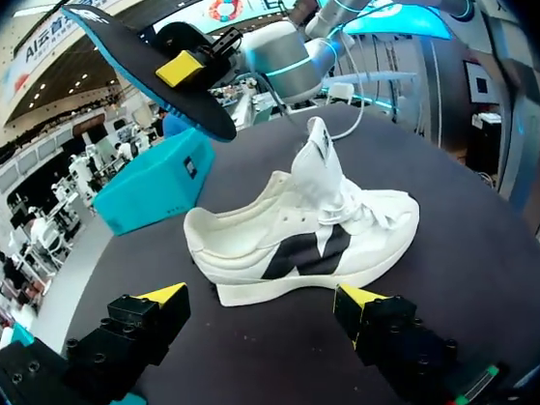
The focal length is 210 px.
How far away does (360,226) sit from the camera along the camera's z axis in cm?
19.8

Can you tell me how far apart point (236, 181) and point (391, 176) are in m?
0.367

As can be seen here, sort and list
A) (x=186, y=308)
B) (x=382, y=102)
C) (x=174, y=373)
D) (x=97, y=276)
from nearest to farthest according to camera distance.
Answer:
1. (x=186, y=308)
2. (x=174, y=373)
3. (x=97, y=276)
4. (x=382, y=102)

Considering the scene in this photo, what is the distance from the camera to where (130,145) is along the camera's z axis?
13.882ft

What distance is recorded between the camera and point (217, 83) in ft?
0.779

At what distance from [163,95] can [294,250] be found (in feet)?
0.569

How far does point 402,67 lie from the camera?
7.590 ft

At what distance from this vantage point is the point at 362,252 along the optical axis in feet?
0.635

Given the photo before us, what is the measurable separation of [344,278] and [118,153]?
19.083 feet

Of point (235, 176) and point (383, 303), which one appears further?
point (235, 176)

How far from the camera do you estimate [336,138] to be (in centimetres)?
55.9

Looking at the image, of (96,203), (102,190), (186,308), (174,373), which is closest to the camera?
(186,308)

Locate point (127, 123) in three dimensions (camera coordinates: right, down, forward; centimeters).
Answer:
(-504.3, -289.2, 557.4)

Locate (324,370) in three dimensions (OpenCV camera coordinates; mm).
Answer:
(54, 160, 142)

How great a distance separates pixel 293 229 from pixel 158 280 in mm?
271

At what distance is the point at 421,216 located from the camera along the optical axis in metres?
0.250

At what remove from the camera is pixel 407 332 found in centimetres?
4.9

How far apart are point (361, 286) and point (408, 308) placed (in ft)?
0.501

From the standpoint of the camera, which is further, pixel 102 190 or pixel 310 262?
pixel 102 190

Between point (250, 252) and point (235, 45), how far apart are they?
23.1cm

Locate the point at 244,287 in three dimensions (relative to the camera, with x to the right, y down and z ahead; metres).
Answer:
(-0.029, 0.099, 0.222)

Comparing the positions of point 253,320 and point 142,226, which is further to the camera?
point 142,226

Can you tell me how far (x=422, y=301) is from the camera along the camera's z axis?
0.159m
